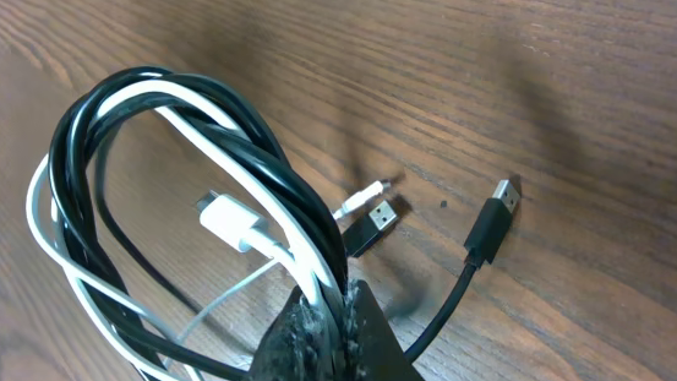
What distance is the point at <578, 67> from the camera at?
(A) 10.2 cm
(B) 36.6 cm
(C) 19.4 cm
C
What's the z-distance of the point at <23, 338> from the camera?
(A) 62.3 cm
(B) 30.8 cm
B
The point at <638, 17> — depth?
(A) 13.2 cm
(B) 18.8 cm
B
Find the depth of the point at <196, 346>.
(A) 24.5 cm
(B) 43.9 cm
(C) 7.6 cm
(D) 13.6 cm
A
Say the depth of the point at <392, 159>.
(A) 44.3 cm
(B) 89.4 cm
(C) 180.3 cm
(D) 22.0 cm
D
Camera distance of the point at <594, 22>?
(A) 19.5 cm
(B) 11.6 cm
A
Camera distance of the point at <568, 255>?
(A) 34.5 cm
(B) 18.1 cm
B
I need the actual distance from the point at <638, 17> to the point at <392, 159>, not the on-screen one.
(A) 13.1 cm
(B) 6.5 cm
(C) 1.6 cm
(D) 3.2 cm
A
